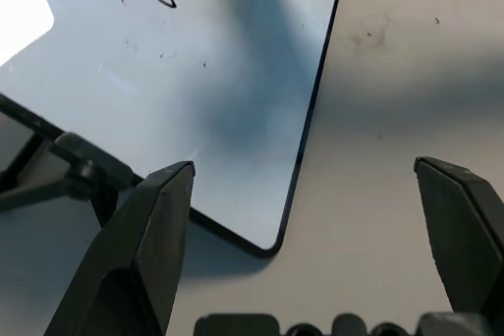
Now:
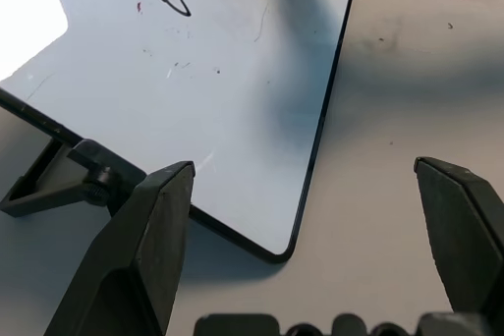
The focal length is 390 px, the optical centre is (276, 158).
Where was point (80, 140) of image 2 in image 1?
[61, 134]
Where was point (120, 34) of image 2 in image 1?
[103, 26]
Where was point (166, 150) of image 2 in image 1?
[151, 144]
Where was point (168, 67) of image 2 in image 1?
[153, 60]
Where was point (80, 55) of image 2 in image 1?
[61, 46]
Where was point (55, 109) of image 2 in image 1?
[35, 101]
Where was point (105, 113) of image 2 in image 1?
[88, 106]
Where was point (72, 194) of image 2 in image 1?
[54, 188]
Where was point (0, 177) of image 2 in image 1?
out of view
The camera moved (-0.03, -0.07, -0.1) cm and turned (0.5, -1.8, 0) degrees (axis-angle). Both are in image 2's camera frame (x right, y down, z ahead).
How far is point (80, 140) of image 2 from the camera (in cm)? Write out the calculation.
Same point in image 1: (61, 134)
Lens distortion: small
Without the rotation = (61, 134) rotated by (-0.5, 1.8, 0) degrees = (77, 138)
Parallax in x = 77 - 80 = -3 px, too small to triangulate
Depth by eye: about 10.8 cm
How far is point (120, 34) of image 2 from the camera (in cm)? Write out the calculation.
Same point in image 1: (103, 26)
Lens distortion: small
Without the rotation = (103, 26) rotated by (-0.5, 1.8, 0) degrees = (118, 32)
Parallax in x = 118 - 120 = -2 px, too small to triangulate
Depth by eye: about 12.7 cm
